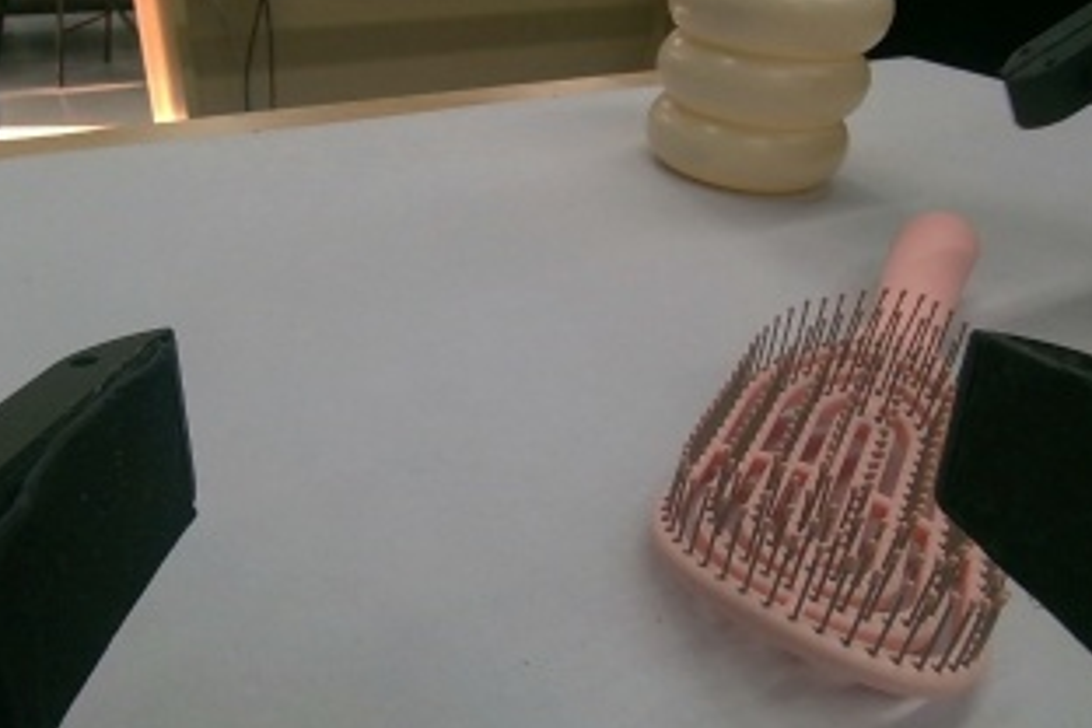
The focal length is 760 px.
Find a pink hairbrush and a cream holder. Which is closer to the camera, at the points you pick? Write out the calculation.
Pink hairbrush: pixel (806, 530), depth ≈ 17.6 cm
Cream holder: pixel (785, 19), depth ≈ 33.1 cm
Depths: 17.6 < 33.1
Answer: pink hairbrush
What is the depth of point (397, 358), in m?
0.253
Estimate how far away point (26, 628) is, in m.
0.061
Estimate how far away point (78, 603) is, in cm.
6.9
